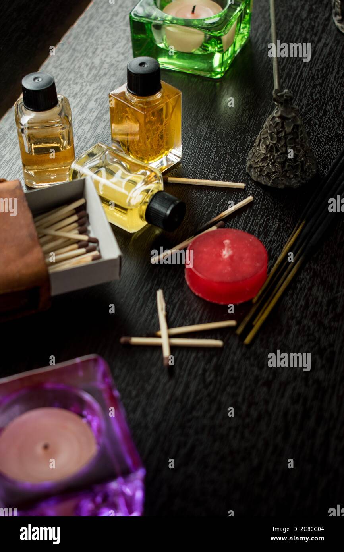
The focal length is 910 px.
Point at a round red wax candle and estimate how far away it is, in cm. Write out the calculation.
Pixel: (226, 265)
Endpoints: (185, 269), (267, 263)
Size in the image = sqrt((267 - 185)^2 + (269 - 263)^2) = 82 px
True size ≈ 3.9 cm
Depth = focal length * true size / size in the image = 910 * 3.9 / 82 = 43.3 cm
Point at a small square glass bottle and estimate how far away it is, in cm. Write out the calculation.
Pixel: (128, 190)
Endpoints: (80, 155), (178, 226)
Size in the image = sqrt((178 - 80)^2 + (226 - 155)^2) = 121 px
True size ≈ 6.0 cm
Depth = focal length * true size / size in the image = 910 * 6.0 / 121 = 45.1 cm
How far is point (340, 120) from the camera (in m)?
0.529
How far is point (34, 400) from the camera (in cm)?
38.0
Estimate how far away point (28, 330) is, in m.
0.425
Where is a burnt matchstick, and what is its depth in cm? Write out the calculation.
Pixel: (172, 342)
Endpoints: (119, 340), (223, 343)
Size in the image = sqrt((223 - 119)^2 + (343 - 340)^2) = 104 px
True size ≈ 4.8 cm
Depth = focal length * true size / size in the image = 910 * 4.8 / 104 = 42.0 cm
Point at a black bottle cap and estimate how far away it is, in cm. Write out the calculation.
Pixel: (165, 211)
Endpoints: (149, 202), (182, 220)
Size in the image = sqrt((182 - 149)^2 + (220 - 202)^2) = 38 px
True size ≈ 1.8 cm
Depth = focal length * true size / size in the image = 910 * 1.8 / 38 = 43.1 cm
